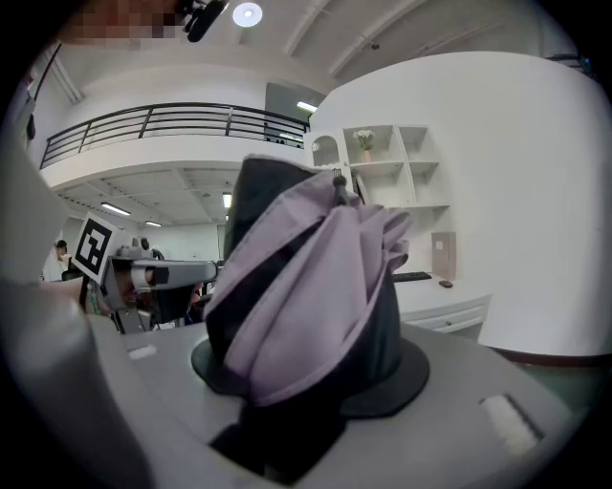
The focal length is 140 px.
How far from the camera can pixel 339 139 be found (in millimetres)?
898

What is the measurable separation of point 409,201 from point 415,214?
1.024 feet

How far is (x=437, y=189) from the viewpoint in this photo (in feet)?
2.749

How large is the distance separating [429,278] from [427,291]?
253 mm

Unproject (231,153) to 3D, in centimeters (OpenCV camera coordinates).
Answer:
(-116.8, -135.1, 183.9)

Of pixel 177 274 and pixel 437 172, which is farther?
pixel 437 172

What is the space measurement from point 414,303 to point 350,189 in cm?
75.7

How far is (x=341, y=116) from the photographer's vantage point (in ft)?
5.391

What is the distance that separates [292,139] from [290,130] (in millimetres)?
280

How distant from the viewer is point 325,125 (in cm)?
200.2

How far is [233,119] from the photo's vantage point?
6.489ft

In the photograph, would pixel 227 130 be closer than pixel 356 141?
No

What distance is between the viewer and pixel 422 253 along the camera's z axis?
1003 mm

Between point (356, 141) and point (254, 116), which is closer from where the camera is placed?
point (356, 141)

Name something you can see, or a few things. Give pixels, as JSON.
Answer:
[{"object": "umbrella", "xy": [306, 286]}]

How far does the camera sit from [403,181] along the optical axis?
0.902 m

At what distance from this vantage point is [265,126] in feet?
7.317

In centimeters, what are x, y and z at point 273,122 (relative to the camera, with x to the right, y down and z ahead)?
(-68.8, -235.0, 232.3)
